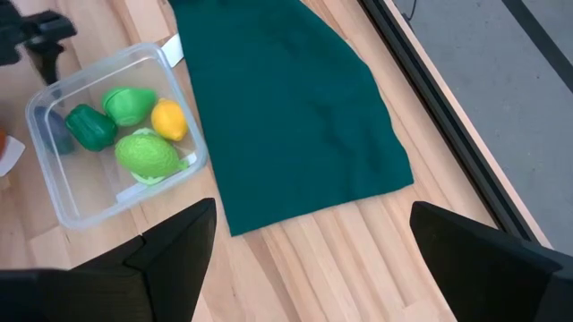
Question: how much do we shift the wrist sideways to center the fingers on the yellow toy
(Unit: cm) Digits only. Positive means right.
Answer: -14.7

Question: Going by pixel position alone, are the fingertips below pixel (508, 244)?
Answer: no

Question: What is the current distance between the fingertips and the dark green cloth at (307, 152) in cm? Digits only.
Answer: 25.3

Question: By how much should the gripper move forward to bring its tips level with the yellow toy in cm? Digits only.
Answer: 24.1

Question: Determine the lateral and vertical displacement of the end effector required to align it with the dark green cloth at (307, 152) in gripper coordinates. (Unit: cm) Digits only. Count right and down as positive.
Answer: [1.8, 5.9]

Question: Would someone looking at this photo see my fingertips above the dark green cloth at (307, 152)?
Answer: no

